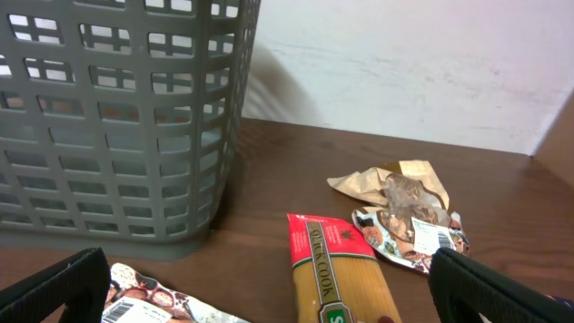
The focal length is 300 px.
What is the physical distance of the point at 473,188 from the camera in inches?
19.40

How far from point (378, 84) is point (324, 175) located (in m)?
0.242

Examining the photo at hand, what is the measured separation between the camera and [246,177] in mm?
435

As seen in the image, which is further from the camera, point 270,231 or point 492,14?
point 492,14

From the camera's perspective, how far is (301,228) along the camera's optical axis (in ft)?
1.056

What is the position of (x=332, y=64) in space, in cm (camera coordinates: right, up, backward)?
(8.8, 18.6, -56.8)

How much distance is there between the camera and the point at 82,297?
6.7 cm

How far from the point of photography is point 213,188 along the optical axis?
266 mm

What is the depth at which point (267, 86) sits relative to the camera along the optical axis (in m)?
0.594

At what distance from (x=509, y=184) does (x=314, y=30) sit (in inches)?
17.54

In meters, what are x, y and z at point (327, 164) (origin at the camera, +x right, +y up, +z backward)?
(0.068, -0.005, -0.498)

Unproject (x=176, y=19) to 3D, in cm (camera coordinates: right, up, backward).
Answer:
(-6.0, 7.7, -15.7)

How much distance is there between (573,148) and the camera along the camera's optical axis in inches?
22.06

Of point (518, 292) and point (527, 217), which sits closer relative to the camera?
point (518, 292)

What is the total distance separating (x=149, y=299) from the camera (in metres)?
0.230

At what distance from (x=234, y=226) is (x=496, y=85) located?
1.880 feet

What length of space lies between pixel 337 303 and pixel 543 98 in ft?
2.080

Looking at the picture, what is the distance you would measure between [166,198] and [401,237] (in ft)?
0.781

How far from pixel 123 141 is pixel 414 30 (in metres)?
0.527

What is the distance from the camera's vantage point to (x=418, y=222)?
12.96 inches

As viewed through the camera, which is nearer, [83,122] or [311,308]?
[83,122]

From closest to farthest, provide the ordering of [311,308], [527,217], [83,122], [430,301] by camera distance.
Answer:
[83,122] → [311,308] → [430,301] → [527,217]

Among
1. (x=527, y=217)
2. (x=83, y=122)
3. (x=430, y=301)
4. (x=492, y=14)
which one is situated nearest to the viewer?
(x=83, y=122)
